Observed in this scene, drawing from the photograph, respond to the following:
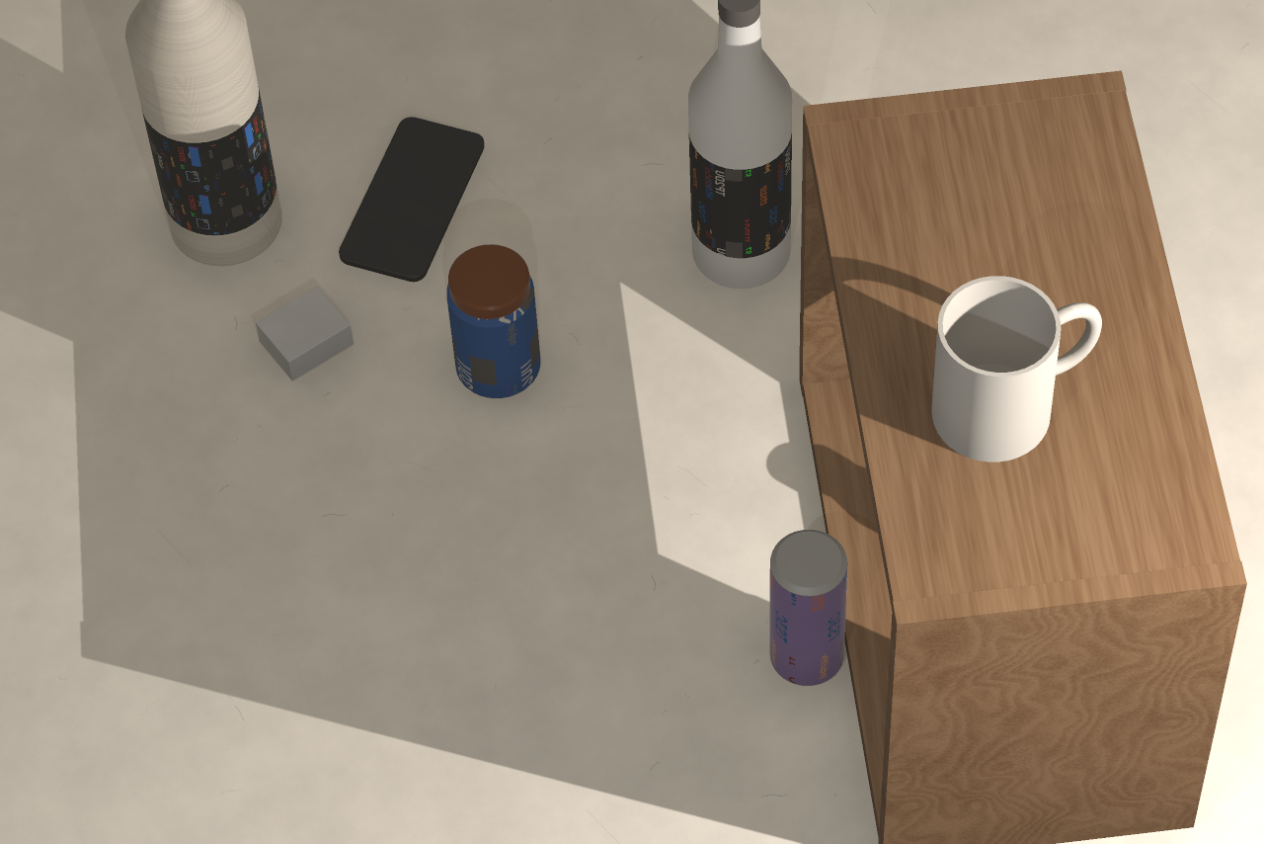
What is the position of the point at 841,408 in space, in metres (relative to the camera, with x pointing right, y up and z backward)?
(0.156, 0.010, -2.671)

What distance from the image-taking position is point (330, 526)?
8.688ft

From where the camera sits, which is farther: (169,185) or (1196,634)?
(169,185)

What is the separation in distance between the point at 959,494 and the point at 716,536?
0.403 meters

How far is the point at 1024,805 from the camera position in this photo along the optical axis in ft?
7.987

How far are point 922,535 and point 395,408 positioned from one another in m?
0.589

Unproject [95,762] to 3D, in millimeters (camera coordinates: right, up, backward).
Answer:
(-380, -241, -2546)

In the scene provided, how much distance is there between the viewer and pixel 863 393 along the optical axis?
2.303 meters

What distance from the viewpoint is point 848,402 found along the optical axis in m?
2.674

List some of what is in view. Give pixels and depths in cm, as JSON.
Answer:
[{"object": "block", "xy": [304, 333], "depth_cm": 271.2}, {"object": "mug", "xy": [1001, 343], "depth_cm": 228.7}]

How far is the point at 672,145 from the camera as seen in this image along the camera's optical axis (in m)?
2.832

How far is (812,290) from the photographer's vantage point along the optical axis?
8.478 ft

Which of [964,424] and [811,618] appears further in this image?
[811,618]

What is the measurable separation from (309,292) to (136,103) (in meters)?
0.257

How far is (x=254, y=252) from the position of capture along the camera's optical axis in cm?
278.0

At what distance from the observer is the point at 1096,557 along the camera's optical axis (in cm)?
223.1

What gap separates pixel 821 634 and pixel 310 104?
2.188 feet

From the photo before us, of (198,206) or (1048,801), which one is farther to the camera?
(198,206)
